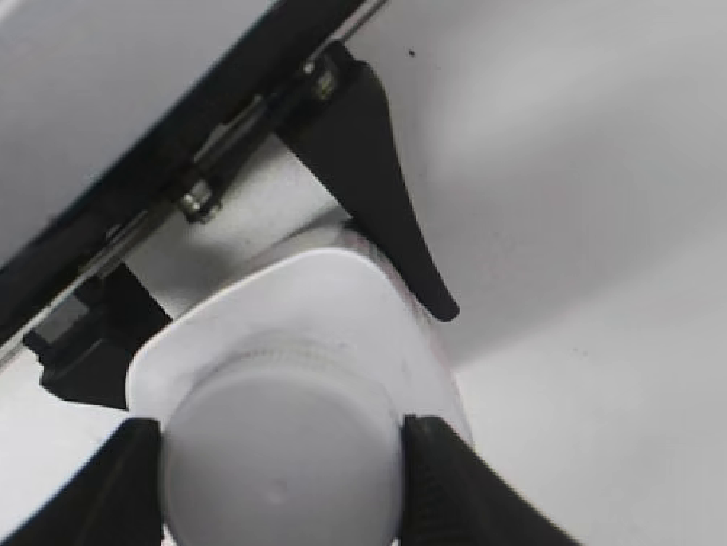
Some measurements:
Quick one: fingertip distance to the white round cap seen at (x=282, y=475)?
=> approx. 1.6cm
